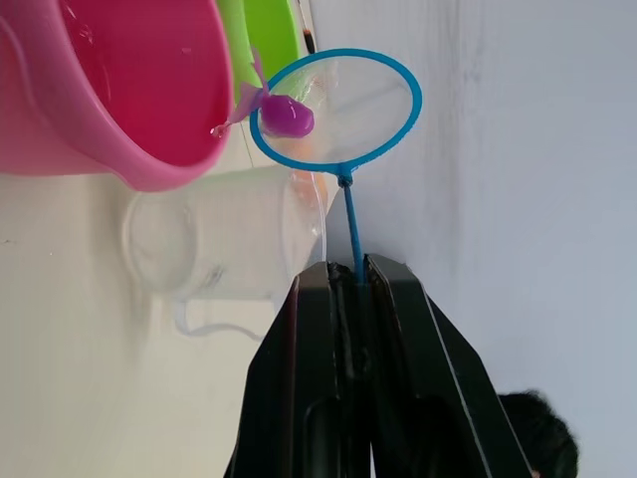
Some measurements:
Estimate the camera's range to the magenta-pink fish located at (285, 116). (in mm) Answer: Around 177 mm.
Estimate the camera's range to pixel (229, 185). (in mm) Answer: Around 236 mm.
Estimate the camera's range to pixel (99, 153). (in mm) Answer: Around 117 mm.
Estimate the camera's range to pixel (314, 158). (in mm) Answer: Around 174 mm.
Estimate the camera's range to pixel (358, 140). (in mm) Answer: Around 173 mm.
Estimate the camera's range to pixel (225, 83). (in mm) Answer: Around 179 mm.
